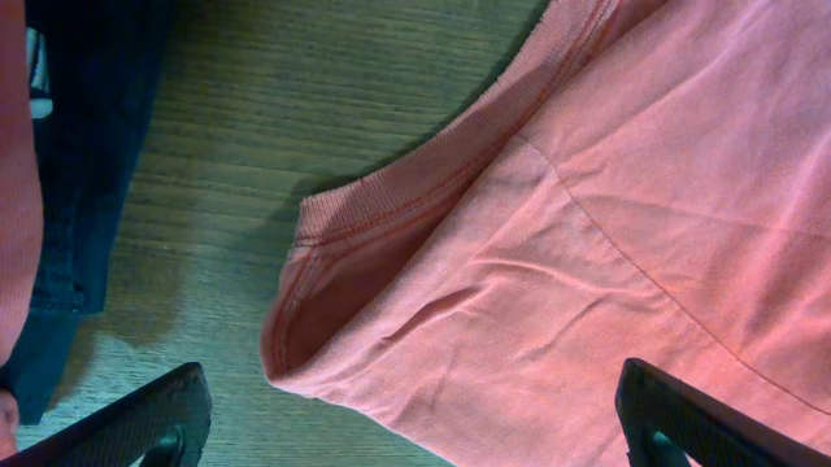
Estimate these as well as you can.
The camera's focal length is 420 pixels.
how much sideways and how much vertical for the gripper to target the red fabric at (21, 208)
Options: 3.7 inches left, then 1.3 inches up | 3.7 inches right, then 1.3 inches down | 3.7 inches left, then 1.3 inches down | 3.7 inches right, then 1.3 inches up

3.7 inches left, then 1.3 inches up

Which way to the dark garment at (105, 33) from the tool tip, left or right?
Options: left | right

left

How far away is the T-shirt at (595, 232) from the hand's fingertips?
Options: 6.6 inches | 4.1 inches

4.1 inches

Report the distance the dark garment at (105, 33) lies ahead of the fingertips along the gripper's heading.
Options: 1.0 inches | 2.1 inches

2.1 inches

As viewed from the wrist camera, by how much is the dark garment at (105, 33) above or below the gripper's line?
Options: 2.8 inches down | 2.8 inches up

2.8 inches up

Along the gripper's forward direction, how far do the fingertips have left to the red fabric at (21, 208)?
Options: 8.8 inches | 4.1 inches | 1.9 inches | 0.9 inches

0.9 inches

